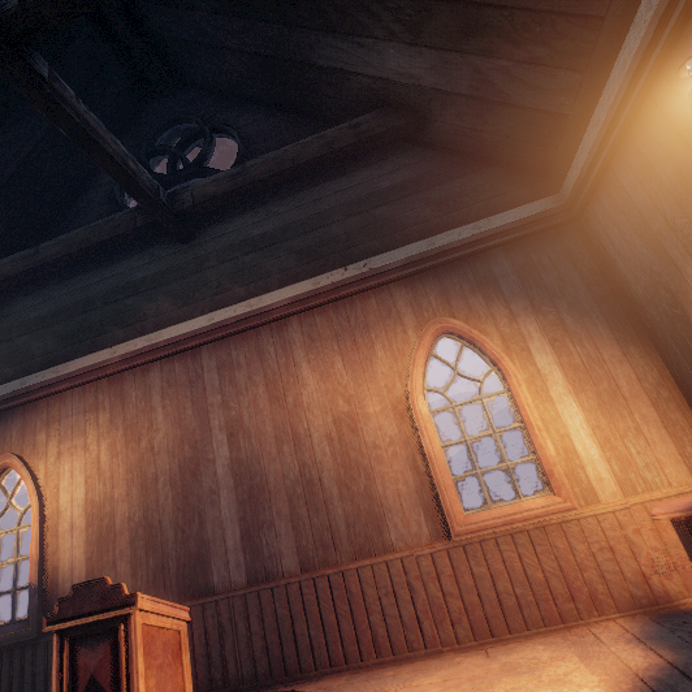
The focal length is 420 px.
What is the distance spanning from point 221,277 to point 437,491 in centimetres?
391

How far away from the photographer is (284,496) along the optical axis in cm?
468

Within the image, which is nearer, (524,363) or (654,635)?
(654,635)

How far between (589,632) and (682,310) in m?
2.85

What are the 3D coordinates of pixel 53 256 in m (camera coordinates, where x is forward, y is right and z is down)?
(5.78, -4.27, -1.31)

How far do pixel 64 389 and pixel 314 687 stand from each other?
4.74m

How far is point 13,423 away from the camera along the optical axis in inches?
224

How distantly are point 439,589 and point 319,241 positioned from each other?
167 inches

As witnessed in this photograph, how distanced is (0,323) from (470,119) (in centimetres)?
754

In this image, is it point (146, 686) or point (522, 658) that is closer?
point (146, 686)

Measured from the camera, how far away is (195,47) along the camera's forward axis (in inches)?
240

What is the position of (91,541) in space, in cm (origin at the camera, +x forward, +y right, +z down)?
(494, -309, 236)

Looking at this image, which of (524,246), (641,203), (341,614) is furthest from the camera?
(524,246)

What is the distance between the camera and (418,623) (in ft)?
13.3

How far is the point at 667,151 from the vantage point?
3.39 meters

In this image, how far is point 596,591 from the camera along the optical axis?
389 centimetres

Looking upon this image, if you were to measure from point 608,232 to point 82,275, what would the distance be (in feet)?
23.5

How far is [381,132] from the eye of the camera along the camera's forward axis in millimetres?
5290

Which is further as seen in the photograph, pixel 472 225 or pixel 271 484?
pixel 472 225

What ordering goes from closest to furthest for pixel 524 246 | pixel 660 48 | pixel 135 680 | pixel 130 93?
pixel 135 680, pixel 660 48, pixel 524 246, pixel 130 93

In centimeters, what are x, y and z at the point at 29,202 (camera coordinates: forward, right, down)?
(627, -507, -230)

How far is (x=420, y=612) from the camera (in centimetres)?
408

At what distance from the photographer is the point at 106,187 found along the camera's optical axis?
22.3ft
